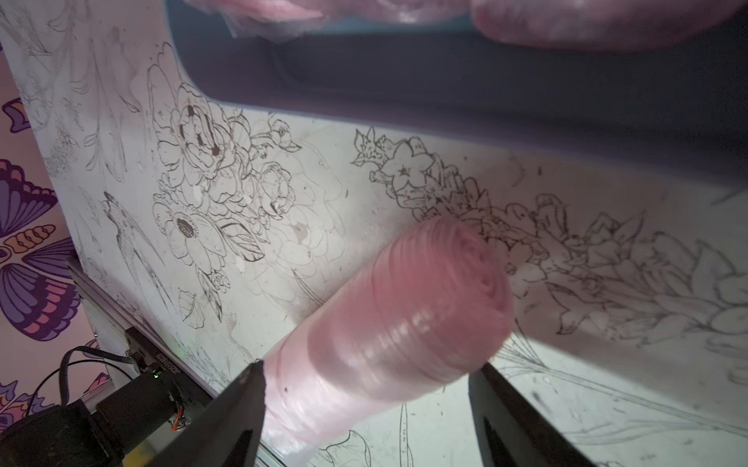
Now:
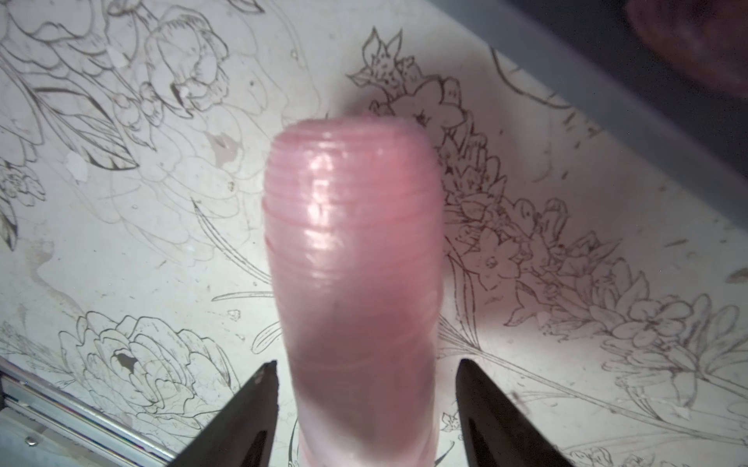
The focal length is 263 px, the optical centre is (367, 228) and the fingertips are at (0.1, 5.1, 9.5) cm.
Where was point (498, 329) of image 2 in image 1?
[553, 340]
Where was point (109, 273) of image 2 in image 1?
[261, 329]
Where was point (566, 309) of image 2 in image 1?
[623, 305]
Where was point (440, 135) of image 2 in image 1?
[421, 177]
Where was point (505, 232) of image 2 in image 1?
[510, 237]
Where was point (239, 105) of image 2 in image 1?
[302, 202]
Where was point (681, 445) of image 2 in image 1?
out of view
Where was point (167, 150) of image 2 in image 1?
[275, 241]
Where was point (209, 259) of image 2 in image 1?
[308, 309]
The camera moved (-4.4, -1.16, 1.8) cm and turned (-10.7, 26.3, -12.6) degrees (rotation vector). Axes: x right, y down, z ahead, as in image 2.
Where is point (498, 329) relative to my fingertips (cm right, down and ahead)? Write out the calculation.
Match in image 1: (553, 340)
Lens distortion: small
Without the rotation = (553, 340) rotated by (10.7, -26.3, 12.6) degrees = (387, 291)
Shift in x = 387 - 498 = -111 px
Pixels from centre = 387 - 367 = 20 px
Depth = (focal length · move right - pixels from centre · move ahead) / shift = (263 · (-4.4) - 20 · 1.8) / (-111) = (-1157.2 - 36) / (-111) = -1193.2 / (-111) = 10.7 cm
Right of the camera ≈ 5.3 cm
Down from the camera ≈ 3.9 cm
From the fingertips = (right, down, depth) - fingertips = (5.3, 3.9, 10.7) - (0.1, 5.1, 9.5) = (5.2, -1.2, 1.2) cm
If I closed now, would that point be between the fingertips? no
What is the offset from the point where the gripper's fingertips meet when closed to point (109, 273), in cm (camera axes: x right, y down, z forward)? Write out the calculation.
Match in image 1: (261, 329)
Lens distortion: small
Without the rotation = (261, 329) rotated by (10.7, -26.3, 12.6) degrees = (62, 254)
Shift in x = 62 - 109 = -47 px
Pixels from centre = 62 - 367 = -305 px
Depth = (focal length · move right - pixels from centre · move ahead) / shift = (263 · (-4.4) - (-305) · 1.8) / (-47) = (-1157.2 - (-549)) / (-47) = -608.2 / (-47) = 12.9 cm
Right of the camera = (x - centre x) · depth / focal length = (109 - 367) · 12.9 / 263 = -12.7 cm
Down from the camera = (y - centre y) · depth / focal length = (273 - 228) · 12.9 / 263 = 2.2 cm
From the fingertips = (right, down, depth) - fingertips = (-12.7, 2.2, 12.9) - (0.1, 5.1, 9.5) = (-12.8, -2.9, 3.4) cm
If I closed now, would that point be between the fingertips? no
